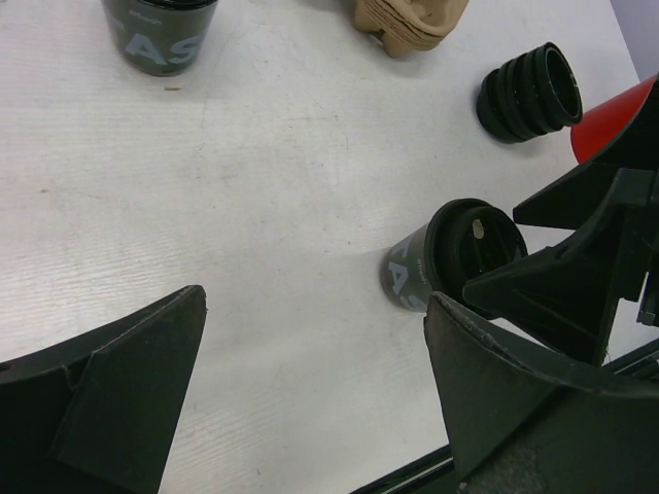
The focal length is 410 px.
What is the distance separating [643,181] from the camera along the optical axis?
0.484ft

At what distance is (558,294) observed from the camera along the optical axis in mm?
205

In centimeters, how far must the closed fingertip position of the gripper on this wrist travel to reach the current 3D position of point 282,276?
18.2

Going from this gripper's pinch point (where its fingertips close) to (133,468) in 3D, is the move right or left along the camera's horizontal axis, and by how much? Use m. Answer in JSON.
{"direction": "left", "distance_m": 0.042}

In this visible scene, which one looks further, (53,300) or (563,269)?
(53,300)

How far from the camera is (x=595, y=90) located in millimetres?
579

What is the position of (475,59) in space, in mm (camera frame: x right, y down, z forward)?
(178, -232, 484)

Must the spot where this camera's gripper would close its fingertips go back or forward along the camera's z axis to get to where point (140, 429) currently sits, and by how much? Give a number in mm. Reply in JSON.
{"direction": "back", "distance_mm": 48}

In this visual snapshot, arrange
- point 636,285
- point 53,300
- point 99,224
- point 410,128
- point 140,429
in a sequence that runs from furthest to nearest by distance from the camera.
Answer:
point 410,128
point 99,224
point 53,300
point 636,285
point 140,429

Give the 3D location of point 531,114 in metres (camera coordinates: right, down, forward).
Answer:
(0.211, -0.141, 0.415)

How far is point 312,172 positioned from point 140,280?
16.7 cm

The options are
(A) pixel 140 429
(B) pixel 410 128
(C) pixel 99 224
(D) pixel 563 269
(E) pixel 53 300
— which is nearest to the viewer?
(A) pixel 140 429

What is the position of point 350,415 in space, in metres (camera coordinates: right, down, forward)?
(0.019, 0.132, 0.327)

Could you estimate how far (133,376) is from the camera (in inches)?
3.81

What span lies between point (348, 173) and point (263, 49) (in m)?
0.136

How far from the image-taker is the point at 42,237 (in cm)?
26.7

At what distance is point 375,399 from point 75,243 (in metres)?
0.257

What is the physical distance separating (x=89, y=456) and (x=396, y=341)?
0.302 metres

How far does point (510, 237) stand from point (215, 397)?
0.241 meters

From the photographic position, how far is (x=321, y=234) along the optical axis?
0.351m

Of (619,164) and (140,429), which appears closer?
(140,429)

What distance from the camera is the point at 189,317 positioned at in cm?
13.5

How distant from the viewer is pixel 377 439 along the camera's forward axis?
13.05 inches

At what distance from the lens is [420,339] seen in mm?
368

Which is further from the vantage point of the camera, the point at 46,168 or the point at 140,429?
the point at 46,168

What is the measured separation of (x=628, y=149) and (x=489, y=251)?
99 mm

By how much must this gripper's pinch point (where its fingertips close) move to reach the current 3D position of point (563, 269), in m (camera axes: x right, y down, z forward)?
(0.118, -0.009, 0.043)
